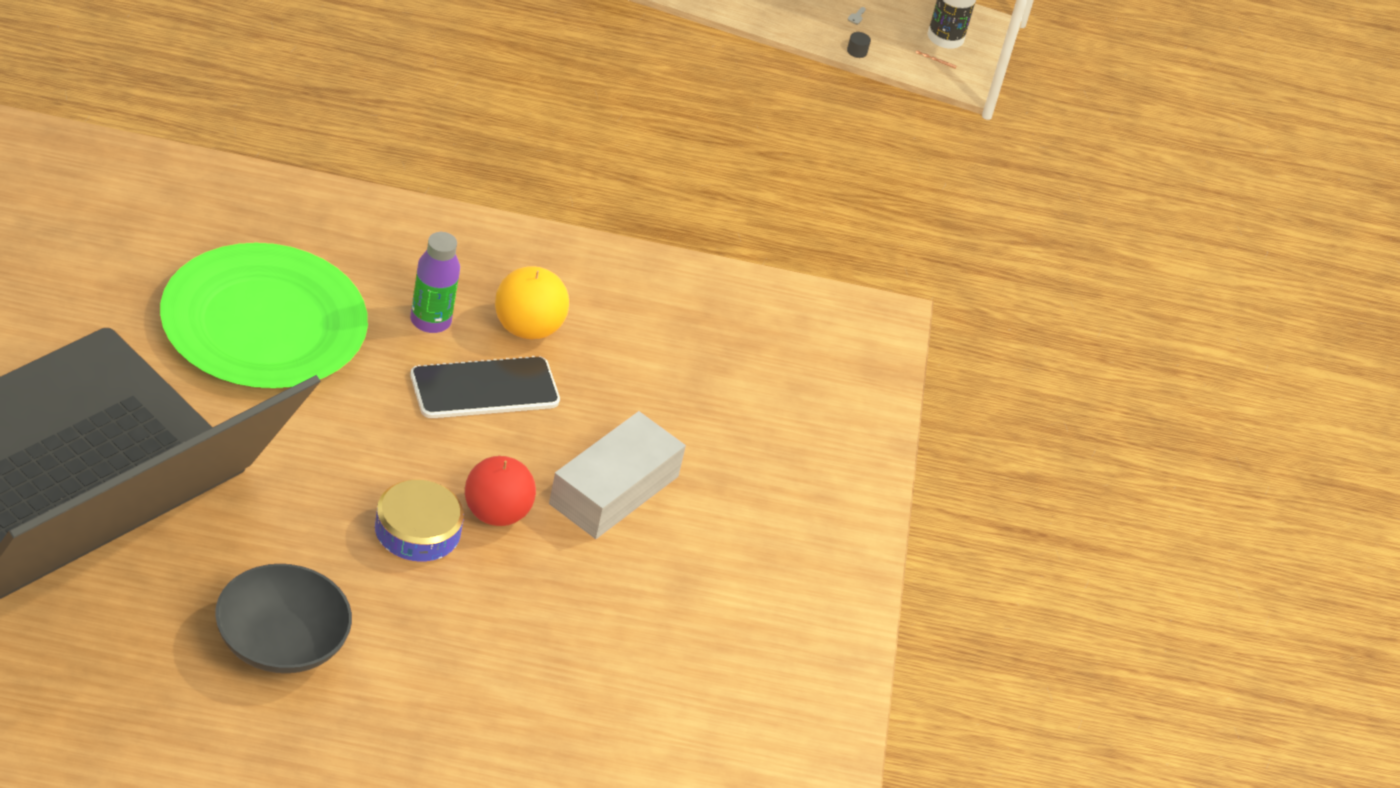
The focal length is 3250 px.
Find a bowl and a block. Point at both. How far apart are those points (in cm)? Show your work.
Bowl: at (283, 617), depth ~ 309.6 cm
Block: at (616, 474), depth ~ 324.2 cm
Difference in the image plane ~ 34.1 cm
Depth difference = 324.2 - 309.6 = 14.6 cm
Total distance = sqrt(difference in the image plane**2 + depth difference**2) = sqrt(34.1**2 + 14.6**2) = 37.1 cm
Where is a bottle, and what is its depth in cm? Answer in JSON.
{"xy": [436, 284], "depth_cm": 335.5}
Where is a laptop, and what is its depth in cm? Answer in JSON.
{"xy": [100, 435], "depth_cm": 320.8}
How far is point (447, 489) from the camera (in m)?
3.21
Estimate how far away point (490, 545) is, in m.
3.21
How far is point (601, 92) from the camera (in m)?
4.72
